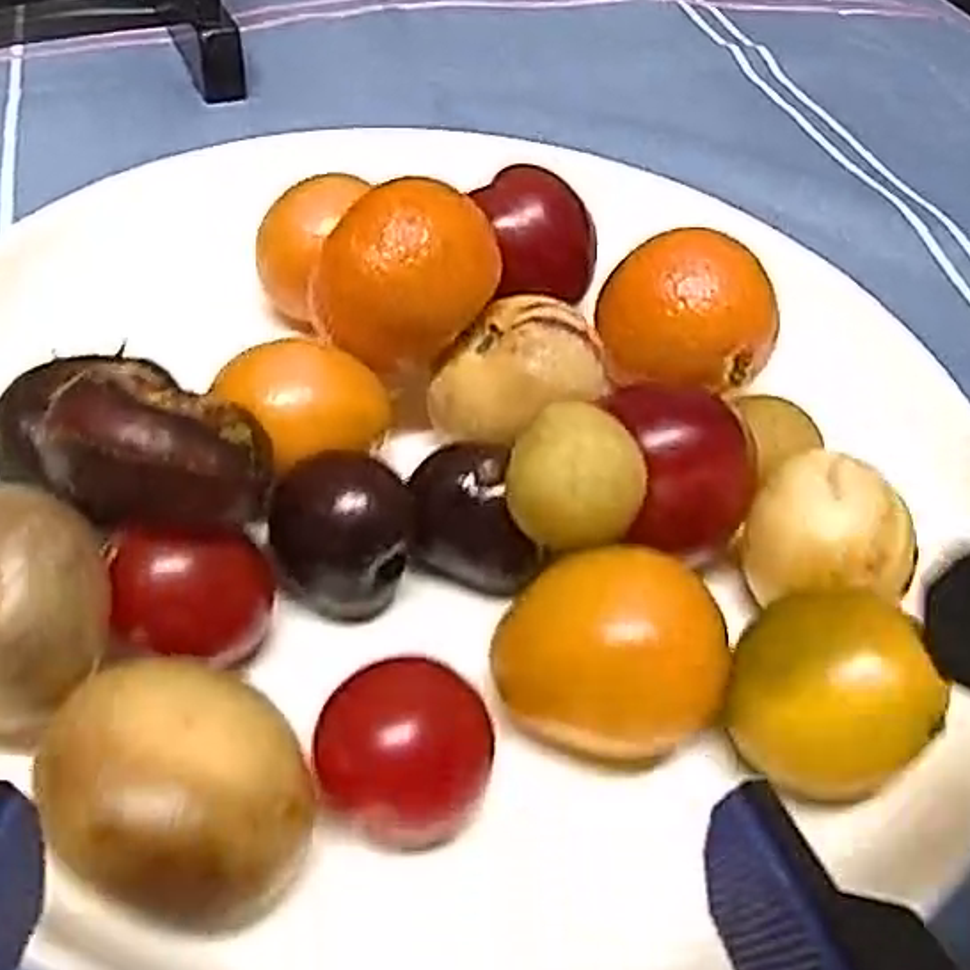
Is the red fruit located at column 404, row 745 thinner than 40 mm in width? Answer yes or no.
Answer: Yes
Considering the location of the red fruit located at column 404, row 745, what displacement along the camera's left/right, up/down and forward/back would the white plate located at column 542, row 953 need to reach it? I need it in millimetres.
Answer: 24 mm left; 37 mm up; 0 mm back
